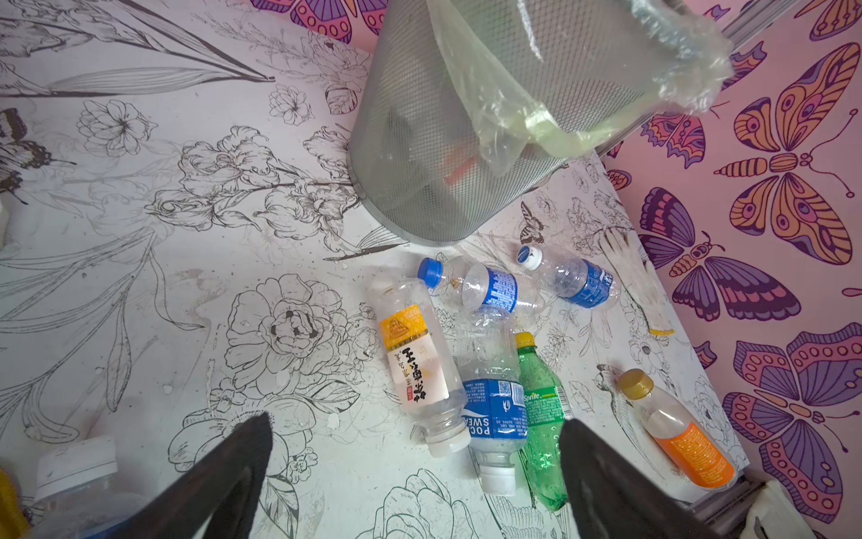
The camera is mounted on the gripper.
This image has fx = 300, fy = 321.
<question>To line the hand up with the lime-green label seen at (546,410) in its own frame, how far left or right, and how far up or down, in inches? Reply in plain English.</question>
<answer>To line the gripper up with the lime-green label seen at (546,410) in its own frame, it should move 5.3 inches to the right and 7.0 inches down.</answer>
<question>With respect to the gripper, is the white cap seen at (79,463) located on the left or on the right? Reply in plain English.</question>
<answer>From the hand's current position, the white cap seen at (79,463) is to the left.</answer>
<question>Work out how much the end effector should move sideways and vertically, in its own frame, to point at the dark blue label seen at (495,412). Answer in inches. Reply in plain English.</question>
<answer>Aligning the claw with the dark blue label seen at (495,412) in the gripper's own frame takes 2.9 inches to the right and 6.0 inches down.</answer>
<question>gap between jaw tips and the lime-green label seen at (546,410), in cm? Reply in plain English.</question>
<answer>Right now, the lime-green label seen at (546,410) is 26.9 centimetres from the gripper tips.</answer>
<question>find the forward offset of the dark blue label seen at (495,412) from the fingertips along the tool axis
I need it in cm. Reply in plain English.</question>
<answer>The axial distance from the jaws to the dark blue label seen at (495,412) is 12.8 centimetres.</answer>
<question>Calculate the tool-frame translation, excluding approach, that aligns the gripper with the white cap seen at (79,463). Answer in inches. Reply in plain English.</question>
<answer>To center the white cap seen at (79,463) on the tool axis, the gripper moves 7.2 inches to the left and 3.0 inches down.</answer>
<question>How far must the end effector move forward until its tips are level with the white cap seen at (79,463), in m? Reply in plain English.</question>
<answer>Counting only the direction the gripper points, the white cap seen at (79,463) is ahead of the jaw tips by 0.038 metres.</answer>
